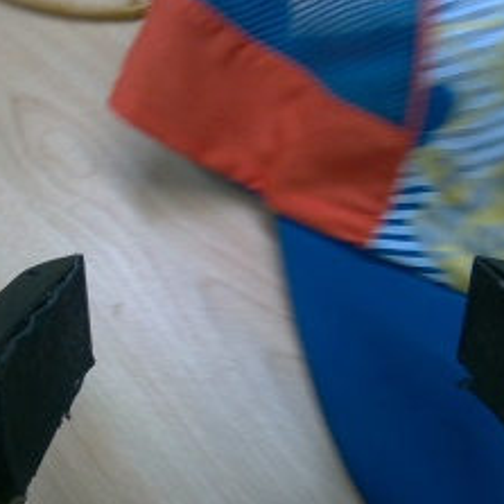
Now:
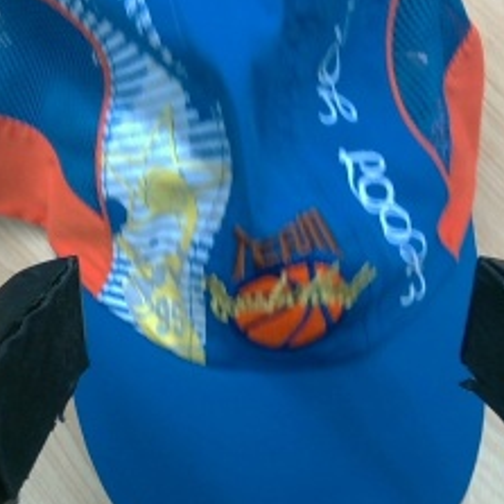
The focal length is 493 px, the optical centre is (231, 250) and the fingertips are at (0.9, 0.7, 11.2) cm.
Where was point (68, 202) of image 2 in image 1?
[330, 127]
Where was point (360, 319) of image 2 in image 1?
out of view
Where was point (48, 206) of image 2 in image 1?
[278, 151]
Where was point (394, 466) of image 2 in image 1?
out of view
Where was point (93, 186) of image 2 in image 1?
[402, 78]
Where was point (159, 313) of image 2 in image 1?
[473, 247]
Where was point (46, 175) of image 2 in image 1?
[279, 113]
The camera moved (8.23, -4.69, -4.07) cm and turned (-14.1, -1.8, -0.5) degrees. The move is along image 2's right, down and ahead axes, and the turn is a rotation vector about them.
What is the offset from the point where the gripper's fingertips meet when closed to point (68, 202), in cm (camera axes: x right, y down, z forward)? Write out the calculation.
Match in image 1: (330, 127)
Lens distortion: small
With the camera's turn undone = (330, 127) rotated by (14.1, 1.8, 0.5) degrees = (359, -14)
Parallax in x = 359 - 68 = 291 px
Pixels from centre = 359 - 231 = 128 px
Depth = (focal length × move right - pixels from centre × move ahead) / parallax = (493 × 8.23 - 128 × (-4.07)) / 291 = (4057.39 - (-520.96)) / 291 = 4578.35 / 291 = 15.7 cm
Right of the camera = (x - centre x) × depth / focal length = (68 - 231) × 15.7 / 493 = -5.2 cm
Down from the camera = (y - centre y) × depth / focal length = (202 - 250) × 15.7 / 493 = -1.5 cm
From the fingertips = (right, down, depth) - fingertips = (-5.2, -1.5, 15.7) - (0.9, 0.7, 11.2) = (-6.1, -2.2, 4.5) cm
Between the fingers? no
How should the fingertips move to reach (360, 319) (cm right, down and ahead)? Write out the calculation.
Match in image 1: out of view, so can't triangulate
Depth by eye ≈ 13.9 cm
Right of the camera = (x - centre x) × depth / focal length = (360 - 231) × 13.9 / 493 = 3.6 cm
Down from the camera = (y - centre y) × depth / focal length = (319 - 250) × 13.9 / 493 = 1.9 cm
From the fingertips = (right, down, depth) - fingertips = (3.6, 1.9, 13.9) - (0.9, 0.7, 11.2) = (2.7, 1.2, 2.7) cm
Between the fingers? no
